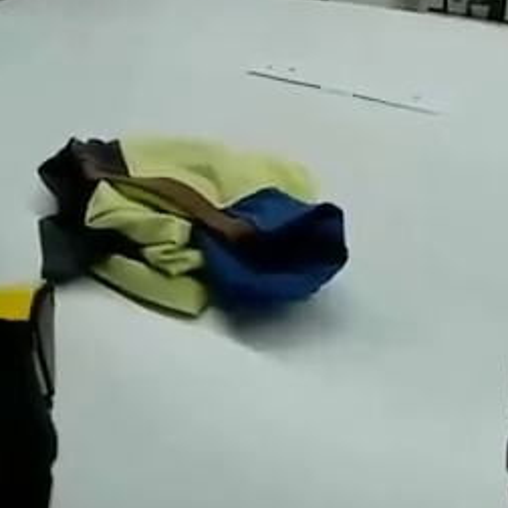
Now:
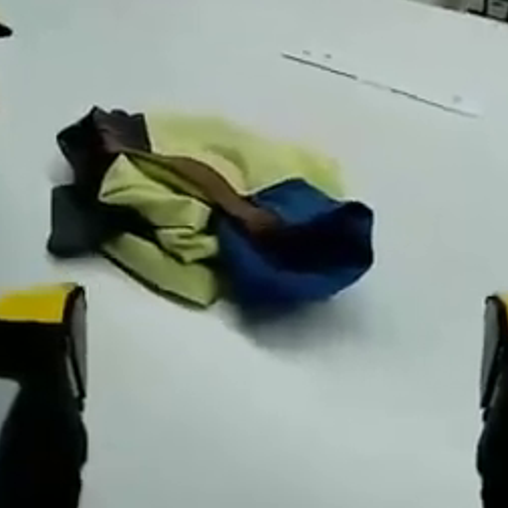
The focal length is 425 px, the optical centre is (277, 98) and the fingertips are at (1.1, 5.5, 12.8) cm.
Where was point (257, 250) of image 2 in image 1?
[236, 258]
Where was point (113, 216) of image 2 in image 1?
[100, 239]
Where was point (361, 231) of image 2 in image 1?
[333, 230]
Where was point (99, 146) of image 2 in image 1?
[80, 174]
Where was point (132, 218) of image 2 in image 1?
[117, 240]
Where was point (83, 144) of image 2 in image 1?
[64, 174]
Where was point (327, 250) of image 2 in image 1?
[301, 251]
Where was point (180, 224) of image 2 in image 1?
[163, 241]
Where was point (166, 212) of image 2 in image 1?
[148, 230]
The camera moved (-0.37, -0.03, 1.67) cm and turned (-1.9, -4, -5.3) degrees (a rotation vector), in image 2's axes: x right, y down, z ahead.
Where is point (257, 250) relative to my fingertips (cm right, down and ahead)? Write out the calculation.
In image 1: (236, 258)
Lens distortion: too large to triangulate
Depth: about 23.7 cm
Right of the camera: about -1.2 cm
Down from the camera: about 8.9 cm
From the fingertips = (right, down, depth) - fingertips = (-1.2, 8.9, 23.7) - (1.1, 5.5, 12.8) = (-2.3, 3.4, 10.9) cm
Between the fingers? no
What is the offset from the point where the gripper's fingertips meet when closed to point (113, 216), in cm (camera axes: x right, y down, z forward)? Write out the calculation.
In image 1: (100, 239)
Lens distortion: too large to triangulate
Depth: about 26.7 cm
Right of the camera: about -11.2 cm
Down from the camera: about 8.0 cm
From the fingertips = (right, down, depth) - fingertips = (-11.2, 8.0, 26.7) - (1.1, 5.5, 12.8) = (-12.3, 2.5, 13.9) cm
Between the fingers? no
